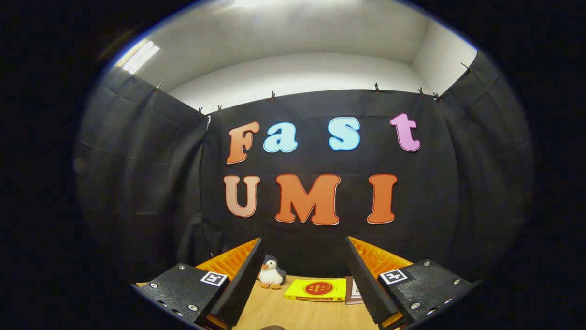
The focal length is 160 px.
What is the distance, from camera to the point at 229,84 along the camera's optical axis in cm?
170.2

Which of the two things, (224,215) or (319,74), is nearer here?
(224,215)

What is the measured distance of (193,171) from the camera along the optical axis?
112.5 cm

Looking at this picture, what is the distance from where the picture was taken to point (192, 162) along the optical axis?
1137 millimetres

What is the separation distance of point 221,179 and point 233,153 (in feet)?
0.816

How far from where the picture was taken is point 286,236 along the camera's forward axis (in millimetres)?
851

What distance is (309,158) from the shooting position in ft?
3.074

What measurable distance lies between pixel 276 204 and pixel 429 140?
3.574 ft

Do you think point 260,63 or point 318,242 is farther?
point 260,63

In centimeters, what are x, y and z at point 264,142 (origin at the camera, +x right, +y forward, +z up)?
(-20.3, 108.7, 18.1)

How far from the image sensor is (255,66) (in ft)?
5.620

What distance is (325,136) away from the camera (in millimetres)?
945

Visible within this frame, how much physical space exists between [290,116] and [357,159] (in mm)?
570

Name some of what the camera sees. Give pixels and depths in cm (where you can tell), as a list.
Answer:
- small plush penguin (271, 273): 58.5 cm
- dark booklet (352, 290)
- yellow flat box (317, 289): 47.1 cm
- wooden table (298, 313)

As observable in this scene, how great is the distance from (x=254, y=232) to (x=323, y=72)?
171.0cm

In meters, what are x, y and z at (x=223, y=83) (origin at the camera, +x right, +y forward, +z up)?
(-0.961, 1.761, 1.283)

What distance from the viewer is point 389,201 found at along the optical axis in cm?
72.4

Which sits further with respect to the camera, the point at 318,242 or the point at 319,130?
the point at 319,130
